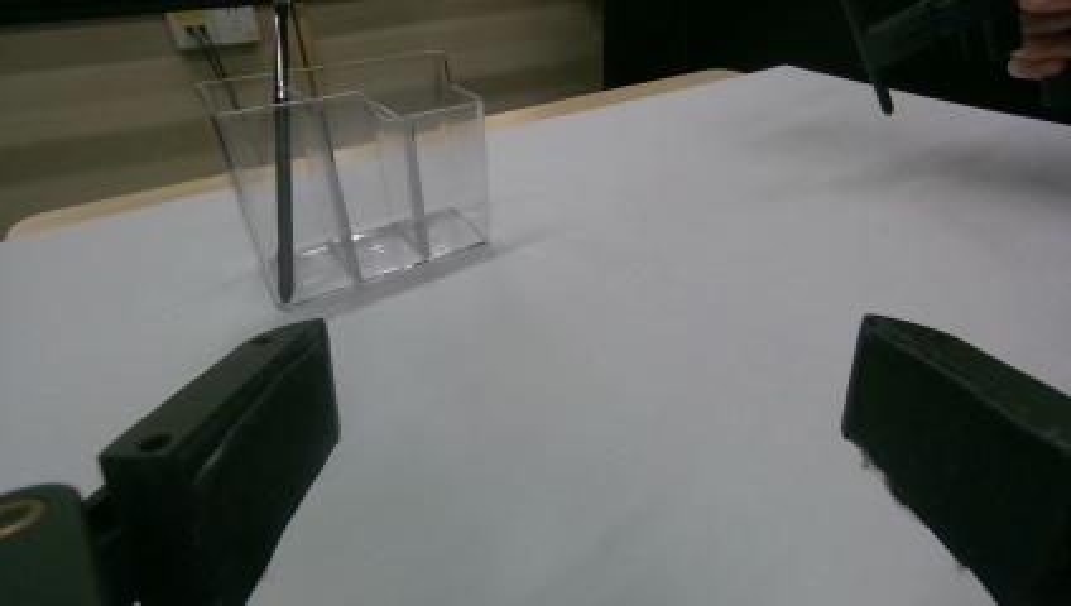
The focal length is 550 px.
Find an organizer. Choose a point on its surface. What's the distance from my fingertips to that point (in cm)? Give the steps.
Where the fingertips would meet: pixel (583, 339), depth ≈ 11.4 cm
Organizer: pixel (377, 124), depth ≈ 26.1 cm
Forward = object depth - fingertip depth = 26.1 - 11.4 = 14.7 cm
Right of the fingertips ≈ -8.5 cm
Down from the fingertips ≈ -9.2 cm
Distance = √(forward² + right² + down²) = √(14.7² + (-8.5)² + (-9.2)²) = 19.3 cm
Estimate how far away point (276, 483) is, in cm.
7.2
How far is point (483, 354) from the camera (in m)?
0.26
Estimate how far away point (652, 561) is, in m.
0.17
